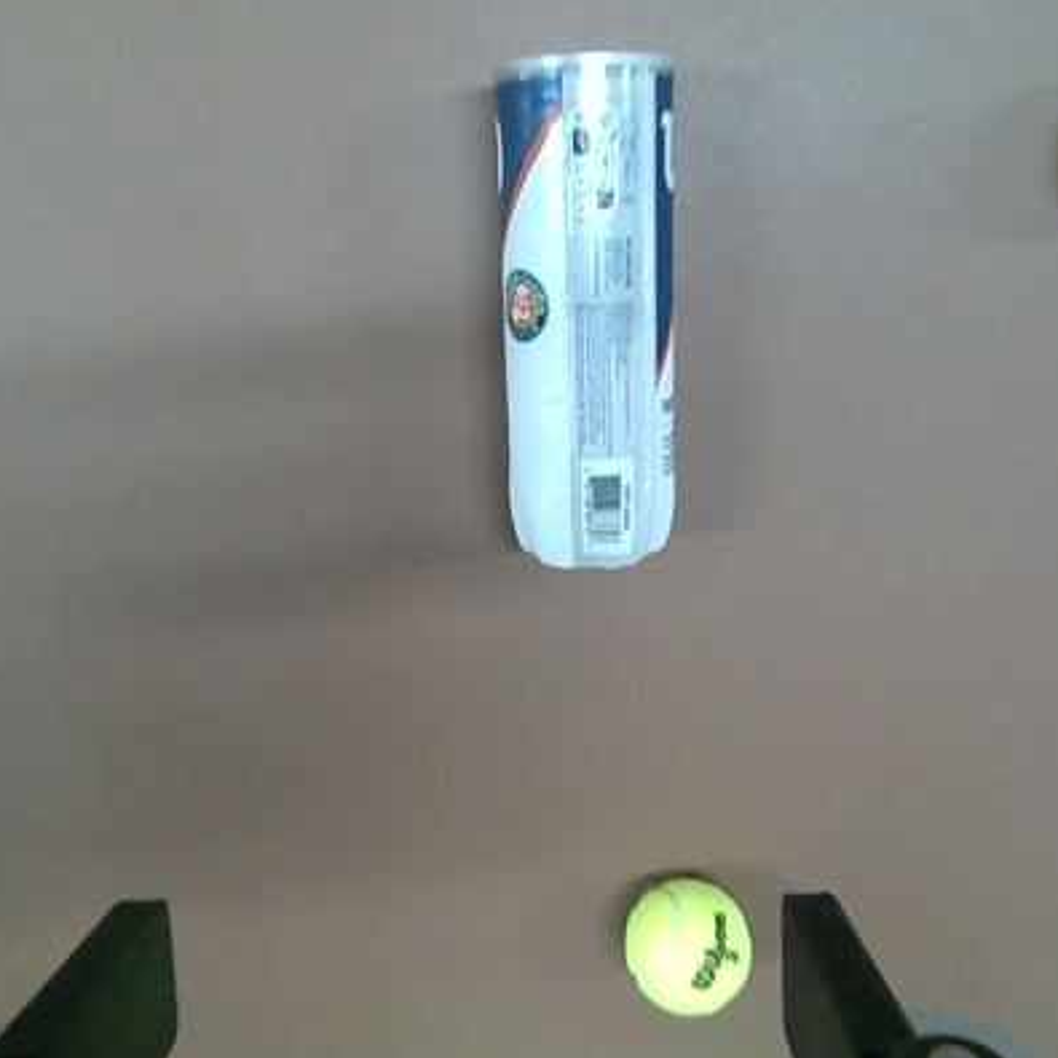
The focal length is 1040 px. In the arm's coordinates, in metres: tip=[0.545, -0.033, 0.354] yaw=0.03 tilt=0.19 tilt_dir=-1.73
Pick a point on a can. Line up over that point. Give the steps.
Can: at (585, 116)
Going straight down, the gripper lands at: (539, 465)
Gap right in the picture ≈ 0.020 m
Gap up in the picture ≈ 0.141 m
Picture right, in the arm's axes = (cos(yaw), sin(yaw)) = (cos(0.03), sin(0.03)) = (1.000, 0.030)
Picture up, in the arm's axes = (-sin(yaw), cos(yaw)) = (-0.030, 1.000)
Move = gap right · picture right + gap up · picture up = 0.020 · (1.000, 0.030) + 0.141 · (-0.030, 1.000) = (0.016, 0.142) m
Goal = tip + move = (0.545, -0.033) + (0.016, 0.142) = (0.561, 0.109) m
Length of the move = √(0.016² + 0.142²) = 0.143 m
Lined up before moving (within 0.02 m)? 0.143 ≥ 0.02, so no
